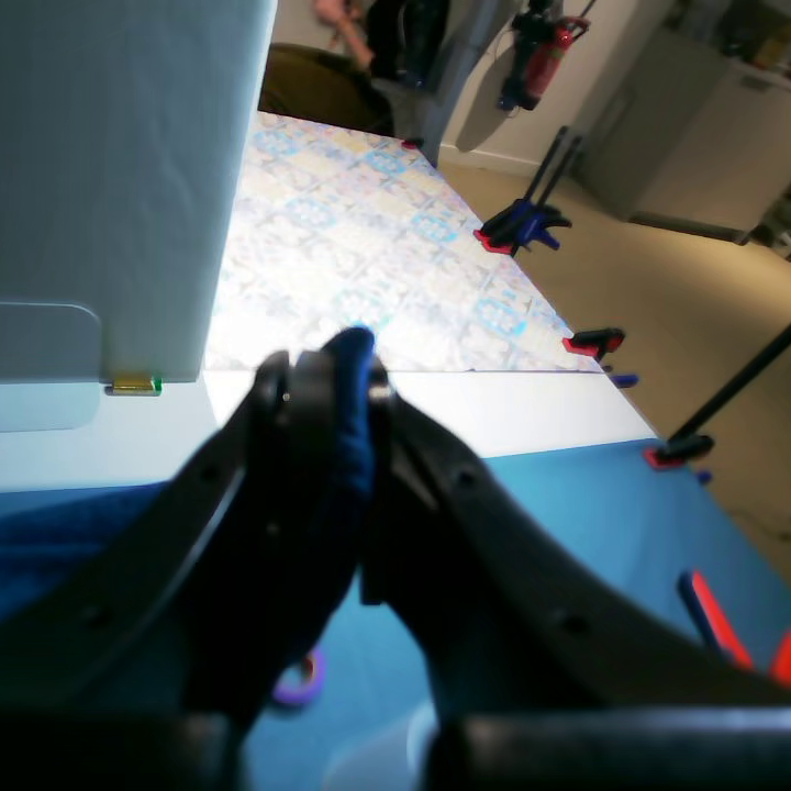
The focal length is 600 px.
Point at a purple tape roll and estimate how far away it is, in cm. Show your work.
Position in the image: (299, 693)
Edges: (281, 705), (324, 662)
Apparent size = sqrt((324 - 281)**2 + (705 - 662)**2) = 61 px
Actual size ~ 4.3 cm
Distance = focal length * actual size / apparent size = 600 * 4.3 / 61 = 42.3 cm
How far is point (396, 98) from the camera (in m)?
1.526
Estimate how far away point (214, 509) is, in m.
0.075
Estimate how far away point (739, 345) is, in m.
2.410
